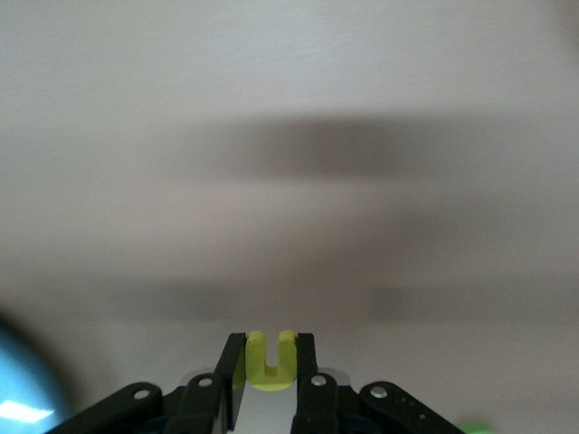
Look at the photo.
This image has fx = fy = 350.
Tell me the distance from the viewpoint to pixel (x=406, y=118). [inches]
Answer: 6.7 inches.
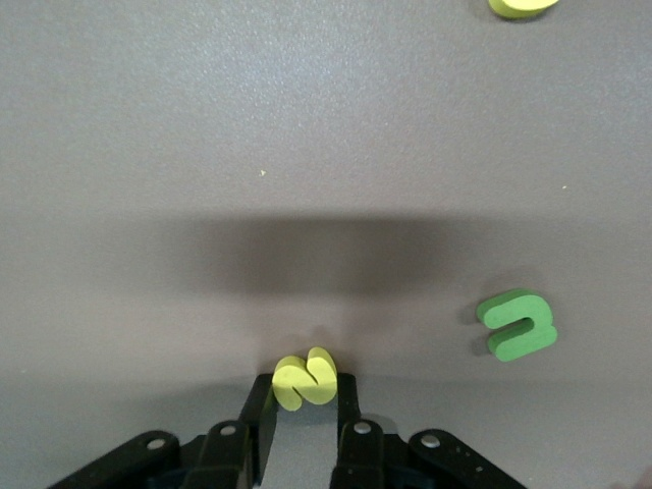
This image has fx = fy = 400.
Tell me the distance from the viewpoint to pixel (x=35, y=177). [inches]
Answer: 5.3 inches.
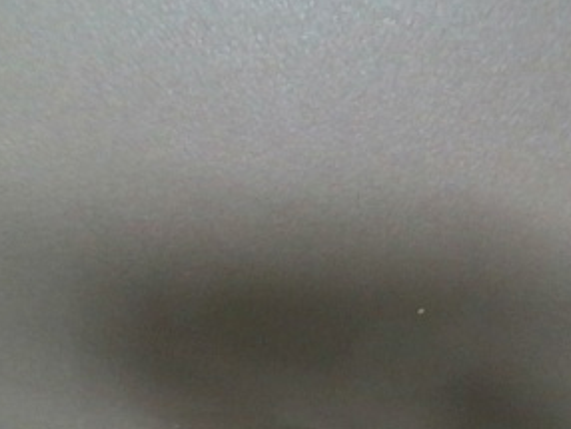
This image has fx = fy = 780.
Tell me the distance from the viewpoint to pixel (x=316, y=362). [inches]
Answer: 5.6 inches.
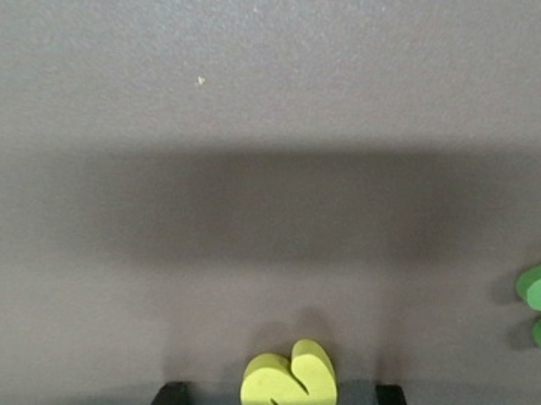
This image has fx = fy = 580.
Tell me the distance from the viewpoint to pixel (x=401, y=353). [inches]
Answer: 6.0 inches.
